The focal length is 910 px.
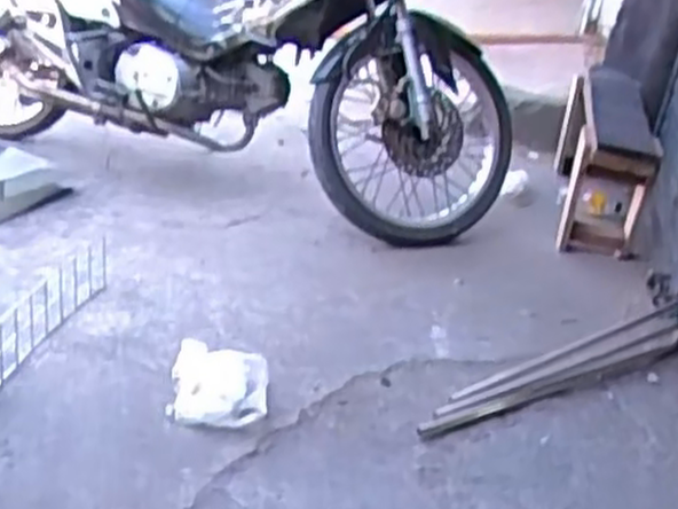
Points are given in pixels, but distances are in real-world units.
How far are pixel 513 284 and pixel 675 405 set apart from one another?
49.1 cm

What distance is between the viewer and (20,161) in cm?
229.3

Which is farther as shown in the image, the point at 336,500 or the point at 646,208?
the point at 646,208

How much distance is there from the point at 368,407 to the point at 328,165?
773mm

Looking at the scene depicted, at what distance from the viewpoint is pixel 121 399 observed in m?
1.525

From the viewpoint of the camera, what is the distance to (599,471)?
4.938 feet

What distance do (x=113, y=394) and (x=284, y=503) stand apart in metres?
0.387

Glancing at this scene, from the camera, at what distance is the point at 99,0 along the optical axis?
7.468ft

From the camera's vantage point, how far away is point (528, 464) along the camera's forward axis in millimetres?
1487

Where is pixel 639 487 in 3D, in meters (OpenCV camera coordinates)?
(0.486, 0.377, 1.472)

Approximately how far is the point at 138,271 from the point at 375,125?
65.7 centimetres

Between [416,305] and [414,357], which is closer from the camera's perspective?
[414,357]

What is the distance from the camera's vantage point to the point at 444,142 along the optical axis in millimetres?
2214

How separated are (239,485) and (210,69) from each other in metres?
1.232

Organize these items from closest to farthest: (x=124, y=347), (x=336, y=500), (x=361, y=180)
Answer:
(x=336, y=500), (x=124, y=347), (x=361, y=180)

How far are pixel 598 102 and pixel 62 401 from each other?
169.3 cm

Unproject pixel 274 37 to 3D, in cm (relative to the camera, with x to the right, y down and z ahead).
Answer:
(-15.8, -52.9, 221.2)

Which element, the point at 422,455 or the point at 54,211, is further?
the point at 54,211

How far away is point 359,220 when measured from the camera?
85.41 inches

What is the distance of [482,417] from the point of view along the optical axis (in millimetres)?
1570

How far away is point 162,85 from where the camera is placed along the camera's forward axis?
217.4 cm

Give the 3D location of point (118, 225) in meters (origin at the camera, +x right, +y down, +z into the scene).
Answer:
(-0.519, -0.069, 2.137)

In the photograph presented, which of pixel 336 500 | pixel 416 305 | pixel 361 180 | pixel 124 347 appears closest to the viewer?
pixel 336 500
